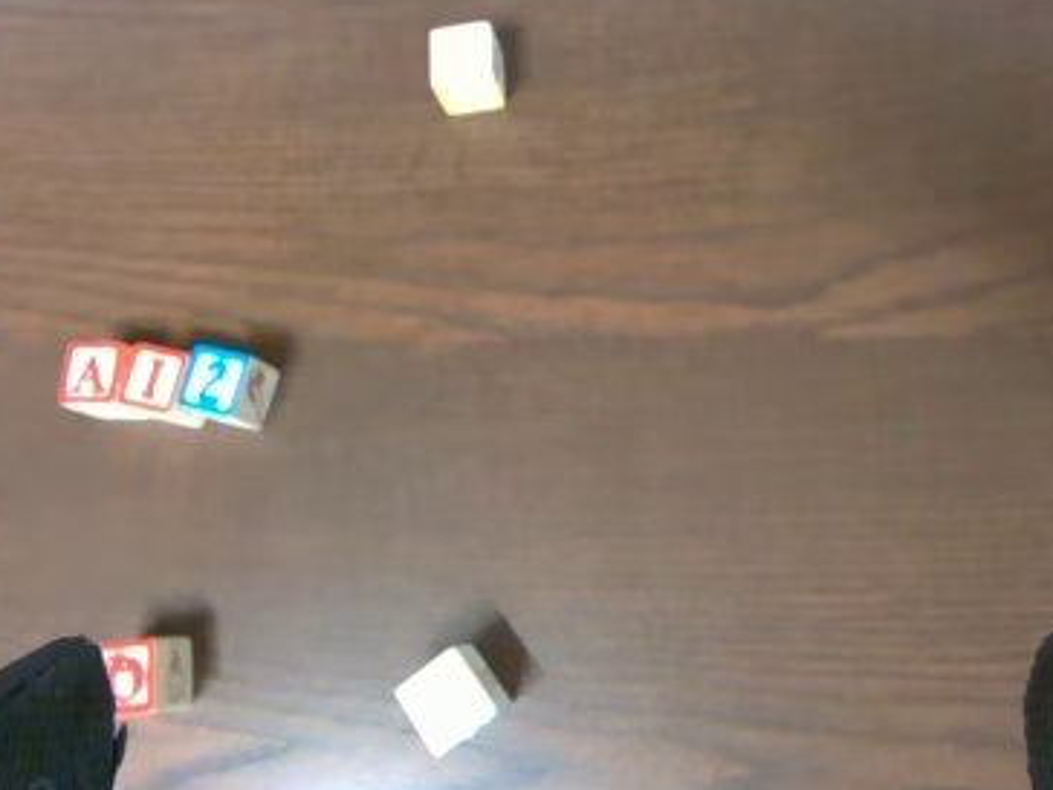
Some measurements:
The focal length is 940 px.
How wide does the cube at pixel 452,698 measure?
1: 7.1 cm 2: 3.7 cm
2
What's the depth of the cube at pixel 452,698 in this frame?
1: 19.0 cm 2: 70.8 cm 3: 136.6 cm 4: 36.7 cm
4
